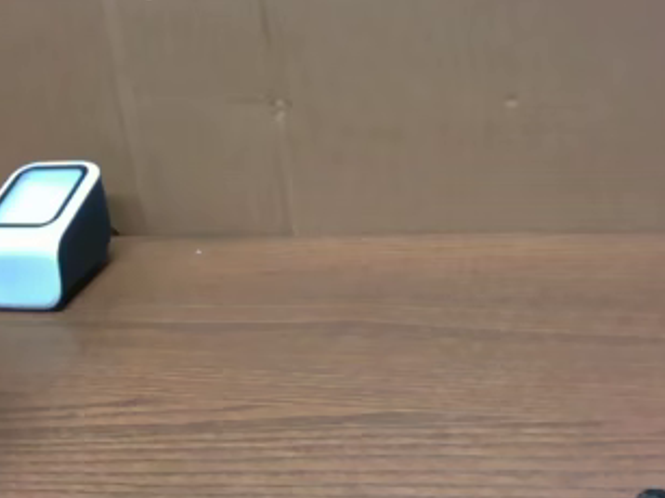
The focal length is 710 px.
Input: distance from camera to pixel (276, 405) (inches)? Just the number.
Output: 16.6
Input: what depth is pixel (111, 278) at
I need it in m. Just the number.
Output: 0.600
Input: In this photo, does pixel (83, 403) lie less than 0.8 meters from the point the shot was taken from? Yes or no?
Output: yes
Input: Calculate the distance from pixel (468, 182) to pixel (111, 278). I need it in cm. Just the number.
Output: 31.9
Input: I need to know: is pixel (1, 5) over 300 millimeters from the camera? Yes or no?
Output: yes
